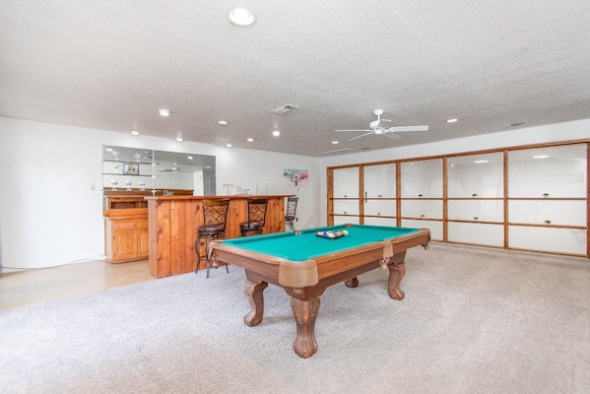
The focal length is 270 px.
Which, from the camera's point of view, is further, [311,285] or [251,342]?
[251,342]

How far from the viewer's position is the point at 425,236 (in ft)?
10.8

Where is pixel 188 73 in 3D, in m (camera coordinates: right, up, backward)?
(-1.09, 1.27, -2.80)

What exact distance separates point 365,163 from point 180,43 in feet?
20.9

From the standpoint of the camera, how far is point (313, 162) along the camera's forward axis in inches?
352

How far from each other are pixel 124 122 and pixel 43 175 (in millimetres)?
1623

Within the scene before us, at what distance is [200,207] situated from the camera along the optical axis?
449cm

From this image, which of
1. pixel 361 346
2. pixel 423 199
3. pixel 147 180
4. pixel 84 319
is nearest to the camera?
pixel 361 346

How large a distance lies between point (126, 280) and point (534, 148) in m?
7.51

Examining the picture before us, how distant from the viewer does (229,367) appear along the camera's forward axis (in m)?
1.90

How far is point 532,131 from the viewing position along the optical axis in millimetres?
5138

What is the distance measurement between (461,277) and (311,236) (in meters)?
2.35

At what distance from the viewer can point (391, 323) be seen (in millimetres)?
2479

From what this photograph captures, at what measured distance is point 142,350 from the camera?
83.8 inches

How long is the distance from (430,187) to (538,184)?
2.03 meters

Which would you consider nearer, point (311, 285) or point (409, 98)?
point (311, 285)

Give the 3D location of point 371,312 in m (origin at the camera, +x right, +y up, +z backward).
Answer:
(0.78, -1.17, -2.71)

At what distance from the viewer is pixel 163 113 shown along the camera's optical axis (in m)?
4.08

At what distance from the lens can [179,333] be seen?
2.38 metres

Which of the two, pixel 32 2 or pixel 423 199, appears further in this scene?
pixel 423 199

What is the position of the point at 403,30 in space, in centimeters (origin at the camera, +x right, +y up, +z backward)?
(84, 129, -206)

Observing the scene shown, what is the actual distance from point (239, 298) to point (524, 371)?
101 inches

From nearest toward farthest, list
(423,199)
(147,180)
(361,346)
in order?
(361,346)
(147,180)
(423,199)
